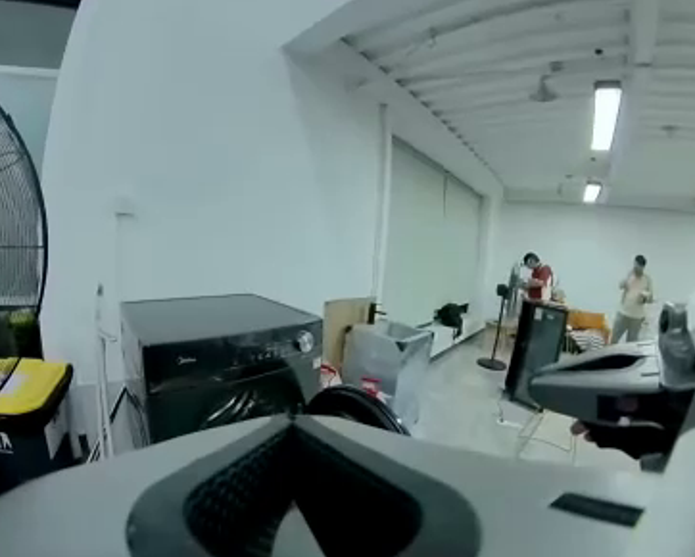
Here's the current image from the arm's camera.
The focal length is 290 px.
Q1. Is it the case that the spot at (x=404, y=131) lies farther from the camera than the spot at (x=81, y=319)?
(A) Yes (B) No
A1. A

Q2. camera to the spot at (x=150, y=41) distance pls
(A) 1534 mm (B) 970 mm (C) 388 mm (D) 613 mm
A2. B

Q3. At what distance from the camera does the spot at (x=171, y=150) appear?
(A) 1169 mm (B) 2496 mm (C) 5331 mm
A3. A

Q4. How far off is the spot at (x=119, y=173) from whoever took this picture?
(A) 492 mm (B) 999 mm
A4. B

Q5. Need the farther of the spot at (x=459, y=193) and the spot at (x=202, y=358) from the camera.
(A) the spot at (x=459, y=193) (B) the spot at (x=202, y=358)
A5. A

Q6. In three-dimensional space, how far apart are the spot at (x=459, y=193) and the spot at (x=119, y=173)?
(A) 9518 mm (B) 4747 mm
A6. B

